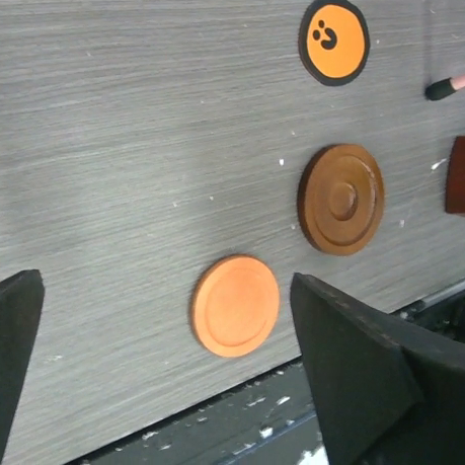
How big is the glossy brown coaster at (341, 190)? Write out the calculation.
Real size ~ 10.7 cm
Edges: (340, 145), (340, 254)
Apparent size = 254 - 145 = 109 px
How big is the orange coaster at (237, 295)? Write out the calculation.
Real size ~ 9.0 cm
Edges: (228, 357), (243, 255)
Apparent size = sqrt((243 - 228)**2 + (357 - 255)**2) = 103 px
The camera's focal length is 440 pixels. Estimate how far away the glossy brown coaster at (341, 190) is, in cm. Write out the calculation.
Depth = focal length * real size / apparent size = 440 * 10.7 / 109 = 43.2 cm
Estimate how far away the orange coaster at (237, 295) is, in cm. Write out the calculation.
Depth = focal length * real size / apparent size = 440 * 9.0 / 103 = 38.4 cm
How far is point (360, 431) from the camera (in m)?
0.094
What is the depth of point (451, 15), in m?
0.493
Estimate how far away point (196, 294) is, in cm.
36.3
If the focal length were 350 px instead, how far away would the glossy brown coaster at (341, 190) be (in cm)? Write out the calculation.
Depth = focal length * real size / apparent size = 350 * 10.7 / 109 = 34.4 cm
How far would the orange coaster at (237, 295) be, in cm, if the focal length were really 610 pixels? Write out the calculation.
Depth = focal length * real size / apparent size = 610 * 9.0 / 103 = 53.3 cm
